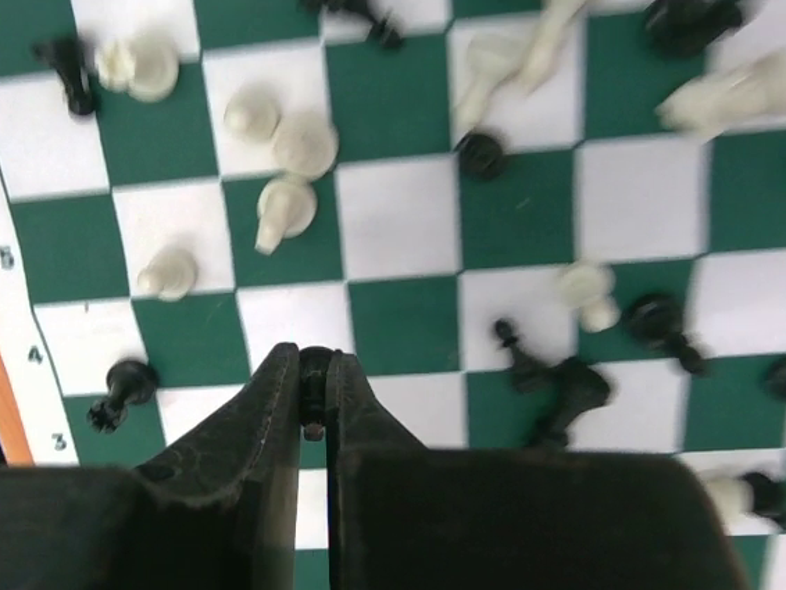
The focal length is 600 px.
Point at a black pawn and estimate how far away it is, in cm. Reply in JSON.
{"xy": [131, 381], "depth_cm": 20.7}
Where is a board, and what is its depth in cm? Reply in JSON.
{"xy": [433, 250], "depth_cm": 19.2}
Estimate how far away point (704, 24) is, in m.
0.159
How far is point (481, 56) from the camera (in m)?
0.163
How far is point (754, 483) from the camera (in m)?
0.208
